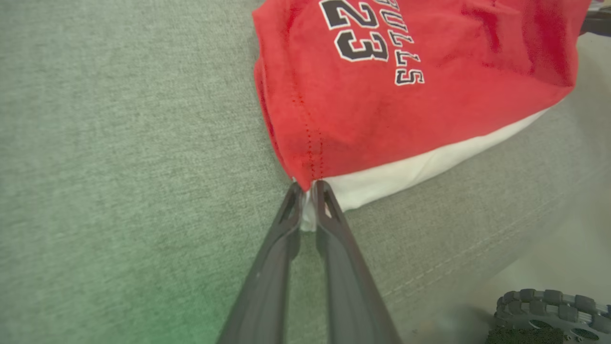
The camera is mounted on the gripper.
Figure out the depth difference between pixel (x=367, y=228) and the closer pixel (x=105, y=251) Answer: 3.1 centimetres, approximately.
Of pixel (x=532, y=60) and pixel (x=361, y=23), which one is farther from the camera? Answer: Pixel (x=532, y=60) is farther.
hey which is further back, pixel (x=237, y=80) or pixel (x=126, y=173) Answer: Pixel (x=237, y=80) is farther.
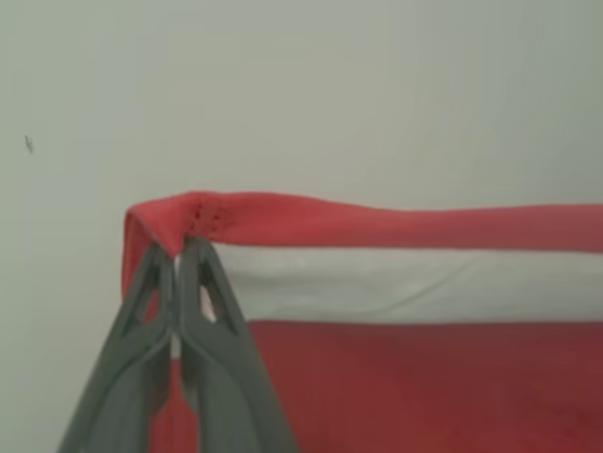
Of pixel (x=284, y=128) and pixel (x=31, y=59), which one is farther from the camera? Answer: Pixel (x=284, y=128) is farther.
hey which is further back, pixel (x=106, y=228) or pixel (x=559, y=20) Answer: Pixel (x=559, y=20) is farther.
